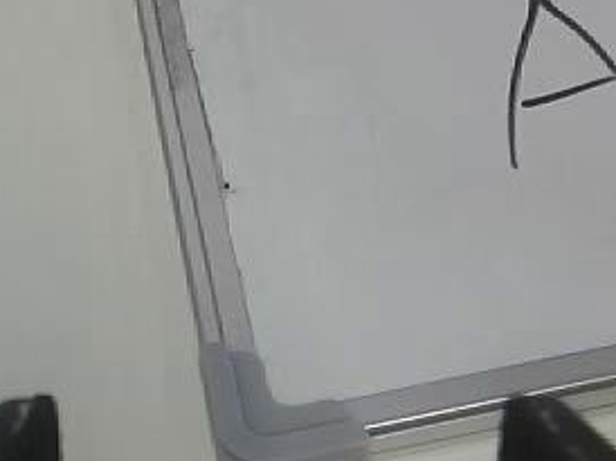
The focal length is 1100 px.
What's the depth to point <75, 459>?
Somewhere near 14.0 inches.
What's the straight distance from point <7, 73> over to point <590, 3>?
They're about 9.6 inches apart.
I want to know how far point <421, 14> is from the camera.
About 18.2 inches from the camera.
dist point <421, 14> to point <122, 70>?
I get 5.0 inches.
distance camera point <7, 73>
About 18.0 inches from the camera.
What distance is point <365, 306> from the camera at?
It's roughly 15.0 inches from the lens.
How far is point <75, 459> away from point <365, 306>?
That's roughly 4.3 inches.
What's the z-distance of point <590, 3> from the camera?
Looks like 18.2 inches.
